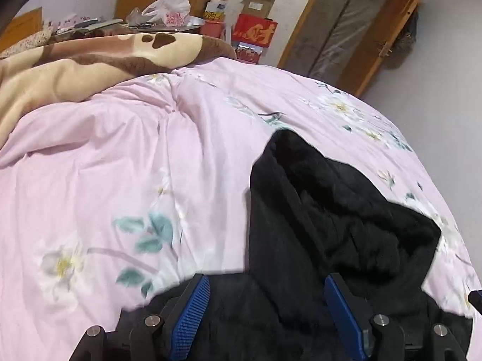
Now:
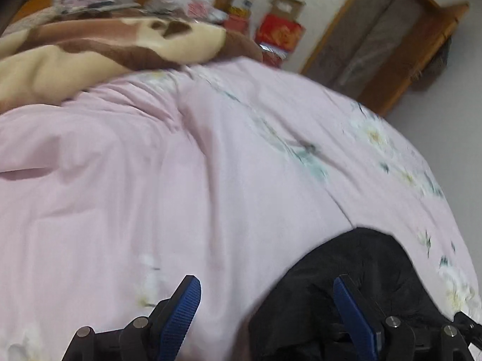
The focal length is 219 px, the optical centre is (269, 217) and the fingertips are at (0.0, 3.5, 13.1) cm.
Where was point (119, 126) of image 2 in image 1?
[135, 109]
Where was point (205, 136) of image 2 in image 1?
[195, 110]
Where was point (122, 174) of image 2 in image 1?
[141, 135]
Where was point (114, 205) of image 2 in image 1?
[138, 152]
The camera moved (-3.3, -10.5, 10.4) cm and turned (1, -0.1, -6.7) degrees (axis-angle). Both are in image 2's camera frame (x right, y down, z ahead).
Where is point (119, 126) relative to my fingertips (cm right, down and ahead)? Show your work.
In image 1: (135, 109)
Lens distortion: too large to triangulate
Depth by eye ≈ 21.9 cm
Right of the camera ≈ -19.7 cm
Down from the camera ≈ -12.0 cm
From the fingertips = (right, down, depth) - fingertips = (-19.7, -12.0, 21.9) - (0.0, 3.5, 13.1) = (-19.7, -15.5, 8.8) cm
Between the fingers? no
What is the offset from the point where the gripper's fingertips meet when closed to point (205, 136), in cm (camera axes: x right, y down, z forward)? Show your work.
In image 1: (195, 110)
Lens distortion: too large to triangulate
Depth by eye ≈ 25.4 cm
Right of the camera ≈ -8.0 cm
Down from the camera ≈ -10.2 cm
From the fingertips = (right, down, depth) - fingertips = (-8.0, -10.2, 25.4) - (0.0, 3.5, 13.1) = (-8.0, -13.7, 12.3) cm
Between the fingers? no
